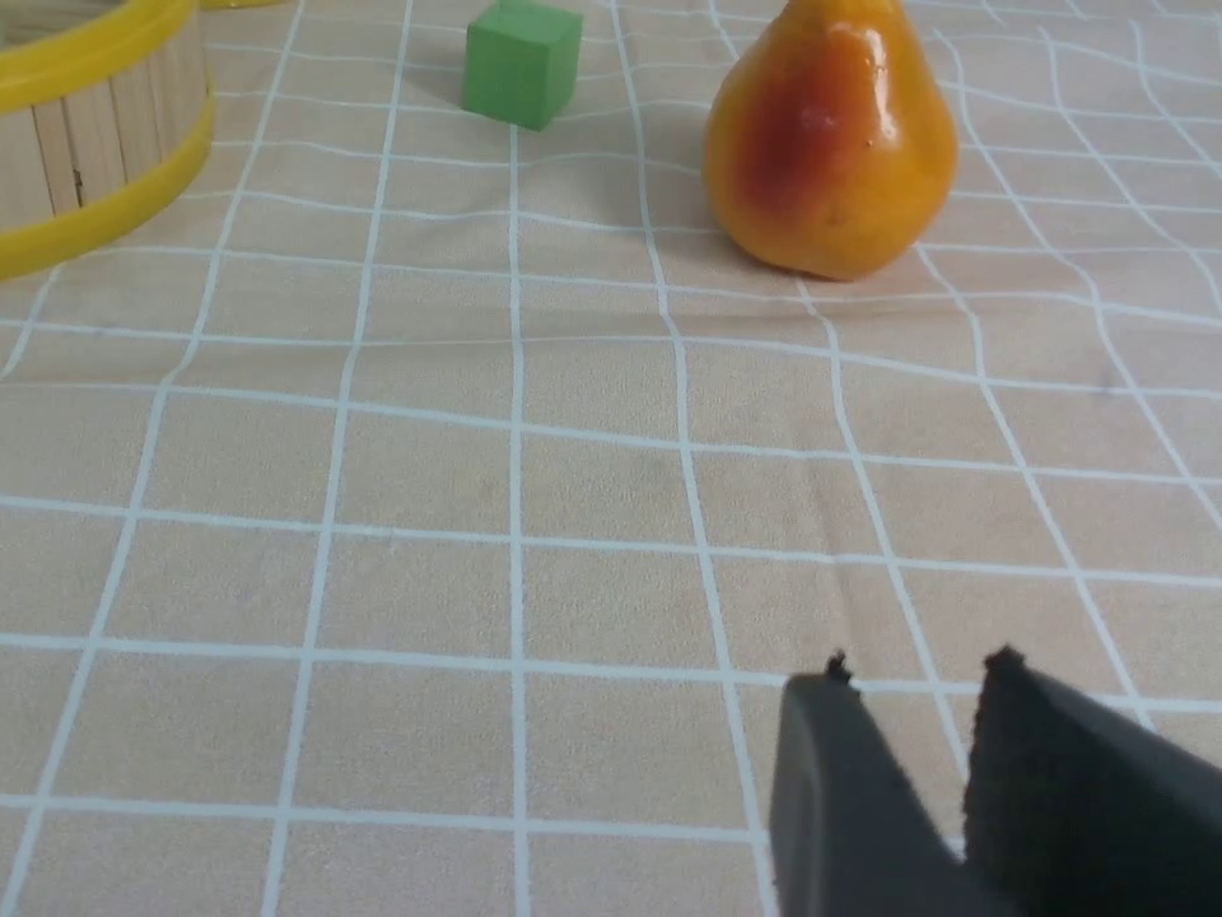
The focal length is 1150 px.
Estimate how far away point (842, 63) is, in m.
0.34
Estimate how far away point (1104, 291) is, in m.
0.39
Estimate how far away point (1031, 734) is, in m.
0.10
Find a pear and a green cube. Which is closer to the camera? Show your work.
Pear: at (828, 157), depth ≈ 35.1 cm
Green cube: at (522, 42), depth ≈ 43.8 cm
Comparison: 35.1 < 43.8
Closer to the camera: pear
